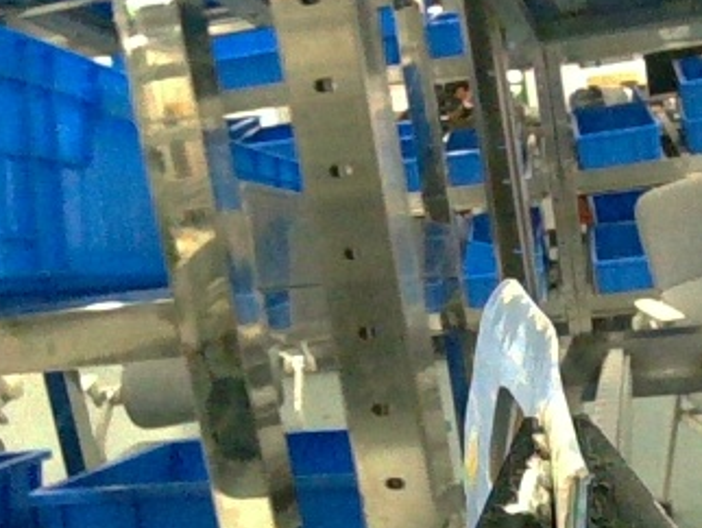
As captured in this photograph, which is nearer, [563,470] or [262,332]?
[563,470]

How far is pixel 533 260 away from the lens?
1.119 m

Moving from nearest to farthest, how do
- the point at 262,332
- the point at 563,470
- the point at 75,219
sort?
the point at 563,470
the point at 262,332
the point at 75,219

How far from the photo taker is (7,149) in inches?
23.40

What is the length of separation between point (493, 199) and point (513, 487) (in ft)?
3.405

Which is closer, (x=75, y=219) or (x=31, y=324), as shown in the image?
(x=31, y=324)

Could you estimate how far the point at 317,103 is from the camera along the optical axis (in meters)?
0.505

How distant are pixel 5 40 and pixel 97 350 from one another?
21.5 centimetres

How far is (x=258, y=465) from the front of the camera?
53.5cm

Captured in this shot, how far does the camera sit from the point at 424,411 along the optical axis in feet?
1.770

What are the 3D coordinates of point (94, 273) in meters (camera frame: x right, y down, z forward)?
(-0.182, 0.007, 0.668)

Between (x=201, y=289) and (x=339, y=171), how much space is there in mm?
103

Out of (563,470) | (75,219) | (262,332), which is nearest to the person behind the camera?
(563,470)

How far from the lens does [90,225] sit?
0.670m

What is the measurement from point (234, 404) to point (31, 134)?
0.771ft

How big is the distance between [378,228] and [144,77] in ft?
0.498

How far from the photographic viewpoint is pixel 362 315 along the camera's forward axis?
0.528m

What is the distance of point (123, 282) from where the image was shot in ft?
2.327

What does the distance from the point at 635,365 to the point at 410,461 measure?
0.797 meters

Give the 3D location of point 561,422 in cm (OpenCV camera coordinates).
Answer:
(2.2, 1.6, 8.9)

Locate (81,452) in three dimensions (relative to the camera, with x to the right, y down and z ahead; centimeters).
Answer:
(-42.0, 30.0, 146.8)

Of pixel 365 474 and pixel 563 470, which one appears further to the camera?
pixel 365 474

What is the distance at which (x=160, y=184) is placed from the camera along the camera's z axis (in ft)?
1.677
